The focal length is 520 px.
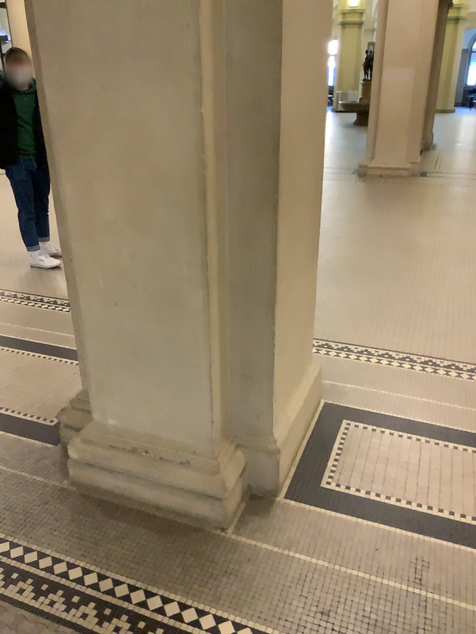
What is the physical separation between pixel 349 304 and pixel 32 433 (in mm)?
2387

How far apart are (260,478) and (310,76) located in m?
1.52

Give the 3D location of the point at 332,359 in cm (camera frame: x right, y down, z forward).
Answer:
(57, 29, 314)

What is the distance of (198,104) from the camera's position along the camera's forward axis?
1.51 meters

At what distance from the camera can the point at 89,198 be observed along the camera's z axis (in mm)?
1744

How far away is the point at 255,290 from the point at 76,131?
783mm

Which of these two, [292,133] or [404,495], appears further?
[404,495]

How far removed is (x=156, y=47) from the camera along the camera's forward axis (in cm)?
146

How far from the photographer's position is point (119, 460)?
81.6 inches

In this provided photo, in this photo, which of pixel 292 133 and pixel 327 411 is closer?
pixel 292 133

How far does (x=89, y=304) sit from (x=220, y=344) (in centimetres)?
51

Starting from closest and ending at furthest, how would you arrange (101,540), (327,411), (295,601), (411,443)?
(295,601)
(101,540)
(411,443)
(327,411)

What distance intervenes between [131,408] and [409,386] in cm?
157

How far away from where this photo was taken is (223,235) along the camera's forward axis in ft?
5.74

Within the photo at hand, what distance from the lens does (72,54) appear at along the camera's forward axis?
156 centimetres

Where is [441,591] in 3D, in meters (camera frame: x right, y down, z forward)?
(0.66, 0.91, 1.69)

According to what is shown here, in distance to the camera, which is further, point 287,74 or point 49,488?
point 49,488

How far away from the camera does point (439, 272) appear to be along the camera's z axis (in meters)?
4.52

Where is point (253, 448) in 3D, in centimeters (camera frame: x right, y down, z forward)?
(6, 55, 208)

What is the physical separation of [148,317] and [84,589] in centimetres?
92

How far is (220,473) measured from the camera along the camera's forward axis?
1.94 meters

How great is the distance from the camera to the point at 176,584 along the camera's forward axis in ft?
5.65

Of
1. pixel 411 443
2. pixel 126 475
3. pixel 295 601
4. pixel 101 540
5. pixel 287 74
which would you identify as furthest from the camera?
pixel 411 443
